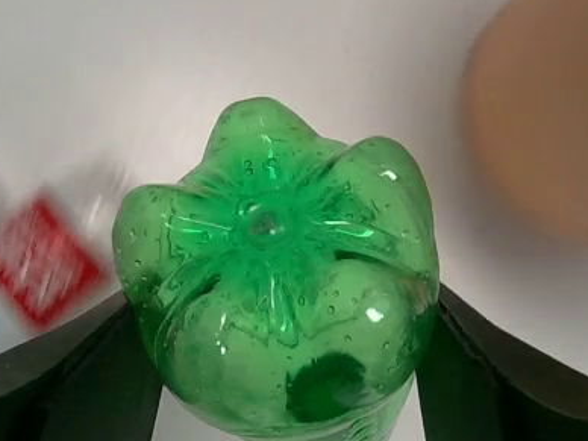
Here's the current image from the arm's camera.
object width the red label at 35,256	0.045 meters
